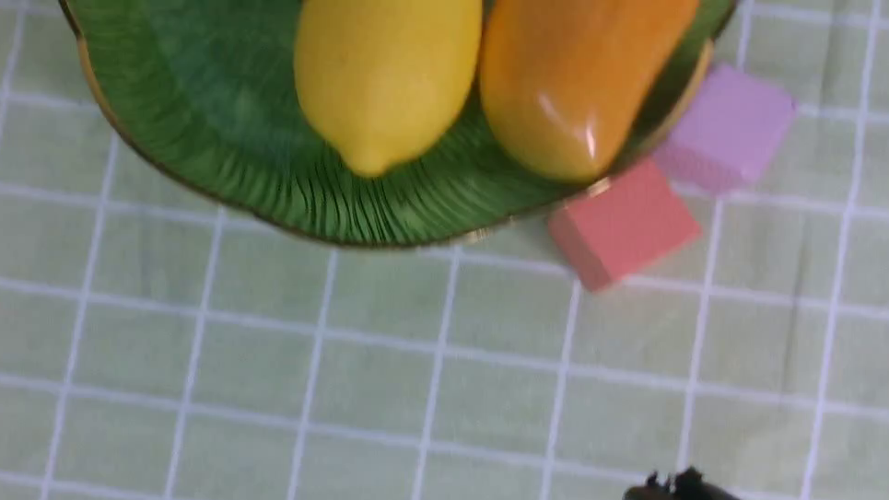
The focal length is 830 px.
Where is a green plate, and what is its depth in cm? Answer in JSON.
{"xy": [185, 58], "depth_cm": 34.1}
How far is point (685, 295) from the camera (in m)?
0.33
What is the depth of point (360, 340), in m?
0.34
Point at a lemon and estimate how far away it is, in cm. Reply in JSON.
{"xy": [386, 52], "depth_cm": 28.2}
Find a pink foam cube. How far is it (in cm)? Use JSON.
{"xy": [718, 150], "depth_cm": 29.4}
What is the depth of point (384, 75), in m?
0.28
